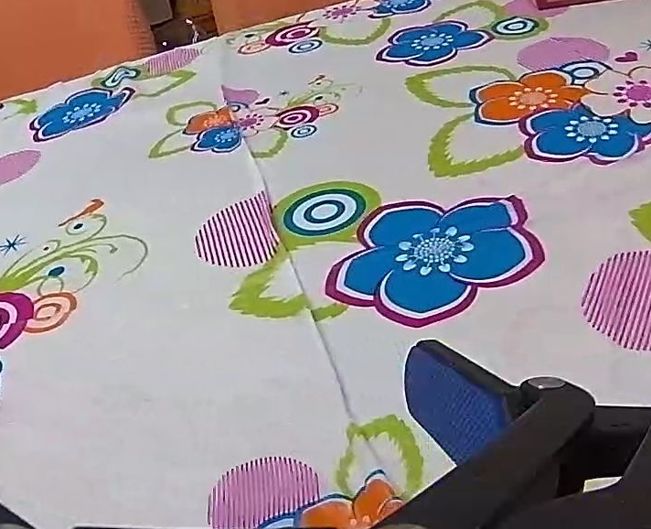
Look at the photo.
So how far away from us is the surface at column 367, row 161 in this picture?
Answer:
around 36.9 centimetres
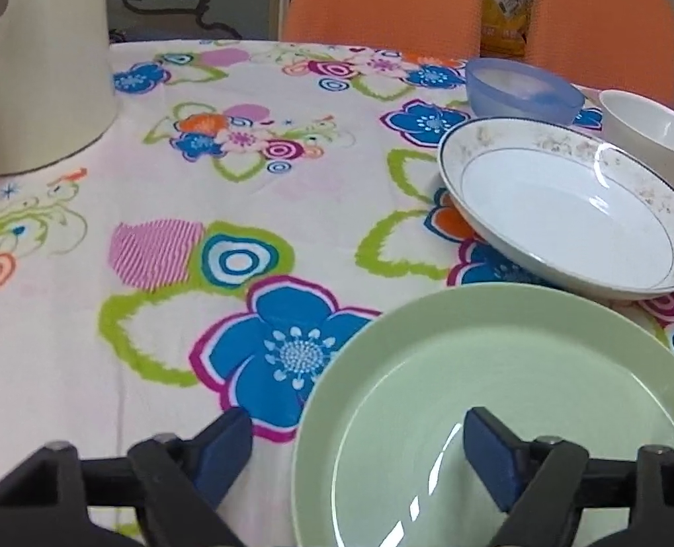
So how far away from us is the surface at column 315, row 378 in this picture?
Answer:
around 19.5 centimetres
